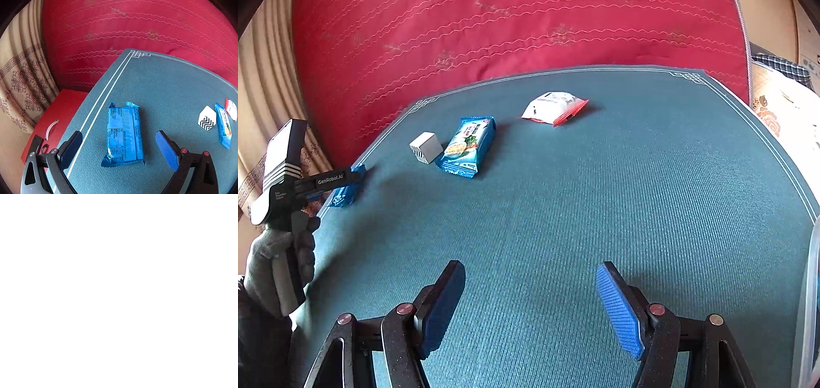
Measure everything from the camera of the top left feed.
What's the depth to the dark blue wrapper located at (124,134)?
about 0.112 m

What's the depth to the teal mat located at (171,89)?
about 0.189 m

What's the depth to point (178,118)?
about 0.144 m

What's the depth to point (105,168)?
about 0.105 m

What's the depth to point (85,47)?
about 0.406 m

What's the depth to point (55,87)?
about 0.636 m

